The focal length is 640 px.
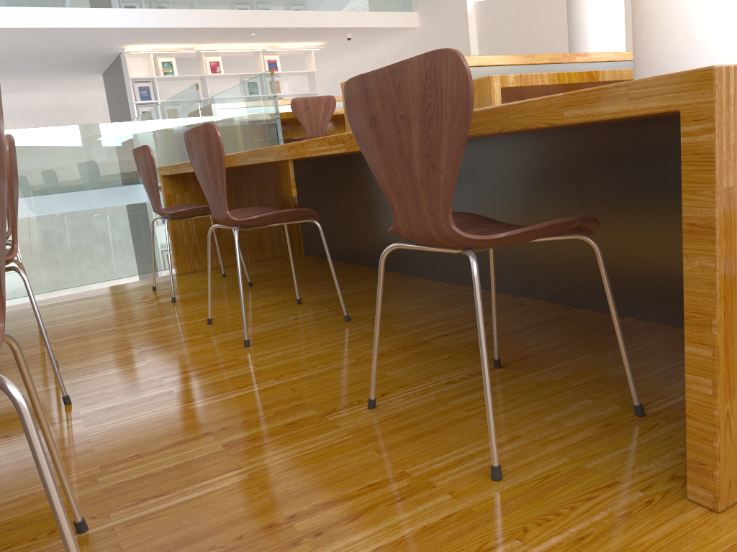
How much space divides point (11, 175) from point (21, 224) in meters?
1.84

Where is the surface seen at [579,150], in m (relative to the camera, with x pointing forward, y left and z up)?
(1.89, -0.63, 0.37)

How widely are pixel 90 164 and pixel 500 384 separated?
2.70 meters

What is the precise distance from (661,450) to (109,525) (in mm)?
927

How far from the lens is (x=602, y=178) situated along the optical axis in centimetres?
184

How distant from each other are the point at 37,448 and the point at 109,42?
28.8 feet

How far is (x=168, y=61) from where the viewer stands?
906cm

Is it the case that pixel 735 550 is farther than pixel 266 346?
No

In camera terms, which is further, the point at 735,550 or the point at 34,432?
the point at 735,550

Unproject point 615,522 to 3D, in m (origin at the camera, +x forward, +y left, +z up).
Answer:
(0.90, -0.35, -0.35)

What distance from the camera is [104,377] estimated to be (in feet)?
6.04

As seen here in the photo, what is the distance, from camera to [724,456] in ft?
2.90

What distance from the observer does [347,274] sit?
9.99 feet

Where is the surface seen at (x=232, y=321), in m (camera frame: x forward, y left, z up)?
(2.35, 0.50, -0.17)

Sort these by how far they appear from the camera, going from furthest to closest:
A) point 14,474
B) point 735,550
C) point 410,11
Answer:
1. point 410,11
2. point 14,474
3. point 735,550

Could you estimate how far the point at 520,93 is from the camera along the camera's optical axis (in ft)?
9.65

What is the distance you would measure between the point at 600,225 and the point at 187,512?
139 centimetres

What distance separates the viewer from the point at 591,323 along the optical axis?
1844mm

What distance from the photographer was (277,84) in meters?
9.89

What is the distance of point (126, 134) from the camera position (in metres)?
3.42

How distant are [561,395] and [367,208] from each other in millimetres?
1843

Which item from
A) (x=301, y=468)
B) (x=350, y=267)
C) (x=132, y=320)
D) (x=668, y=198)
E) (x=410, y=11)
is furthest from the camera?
(x=410, y=11)

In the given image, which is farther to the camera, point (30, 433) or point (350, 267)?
point (350, 267)
